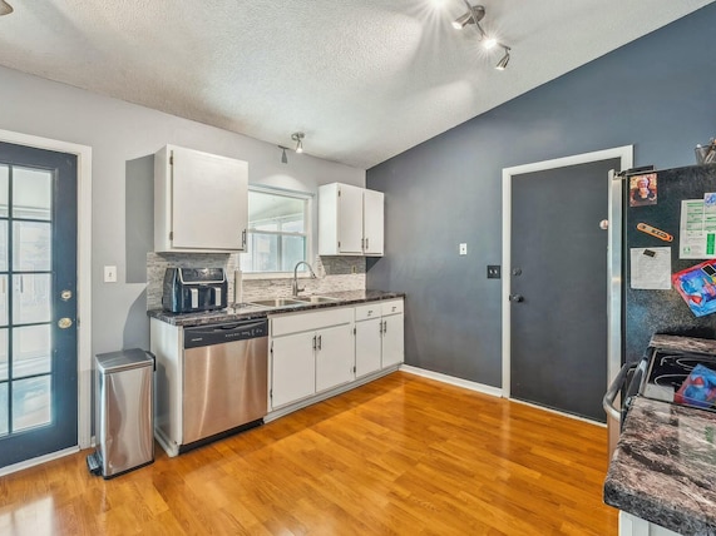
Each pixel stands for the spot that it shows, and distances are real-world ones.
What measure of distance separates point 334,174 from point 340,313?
1.68 m

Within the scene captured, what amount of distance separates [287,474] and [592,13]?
3.45 m

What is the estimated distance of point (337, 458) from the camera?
2.30 m

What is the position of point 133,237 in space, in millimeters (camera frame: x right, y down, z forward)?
(-1616, -223, 2639)

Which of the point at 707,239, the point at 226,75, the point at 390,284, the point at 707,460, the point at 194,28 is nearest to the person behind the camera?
the point at 707,460

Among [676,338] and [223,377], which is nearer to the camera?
[676,338]

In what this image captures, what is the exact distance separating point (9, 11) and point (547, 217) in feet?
11.5

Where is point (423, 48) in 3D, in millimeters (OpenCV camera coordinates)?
(446, -1497, 2439)

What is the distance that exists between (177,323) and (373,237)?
2319 mm

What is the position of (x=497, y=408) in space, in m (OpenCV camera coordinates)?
(1.19, 1.20, 3.03)

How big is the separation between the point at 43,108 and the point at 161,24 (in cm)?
99

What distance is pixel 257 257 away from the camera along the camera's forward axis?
11.5 ft

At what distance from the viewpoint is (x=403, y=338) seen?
4052mm

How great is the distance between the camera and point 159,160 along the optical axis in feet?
8.69

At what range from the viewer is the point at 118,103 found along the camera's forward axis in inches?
101

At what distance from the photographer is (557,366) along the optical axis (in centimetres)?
294

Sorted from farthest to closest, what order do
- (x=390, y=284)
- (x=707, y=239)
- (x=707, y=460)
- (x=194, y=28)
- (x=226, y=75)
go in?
(x=390, y=284) → (x=226, y=75) → (x=194, y=28) → (x=707, y=239) → (x=707, y=460)

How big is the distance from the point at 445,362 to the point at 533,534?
2061mm

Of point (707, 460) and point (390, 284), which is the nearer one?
point (707, 460)

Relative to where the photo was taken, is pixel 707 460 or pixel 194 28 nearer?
pixel 707 460

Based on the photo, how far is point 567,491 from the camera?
1.93m

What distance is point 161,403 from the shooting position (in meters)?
2.55

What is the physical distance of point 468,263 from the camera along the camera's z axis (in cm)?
350
